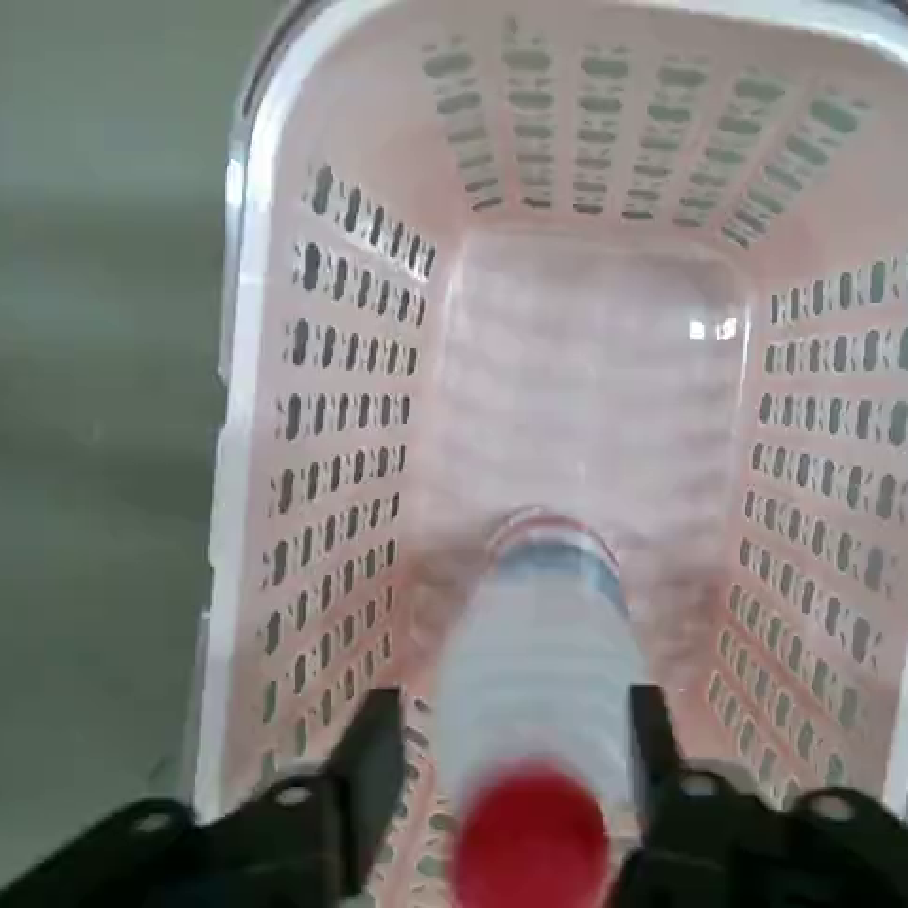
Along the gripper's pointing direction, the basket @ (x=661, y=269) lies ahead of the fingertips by 20.8 cm.
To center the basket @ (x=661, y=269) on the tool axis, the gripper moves 5.6 cm right and 12.1 cm up.
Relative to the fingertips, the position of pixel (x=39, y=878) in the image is lower.
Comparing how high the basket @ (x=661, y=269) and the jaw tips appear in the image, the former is higher.
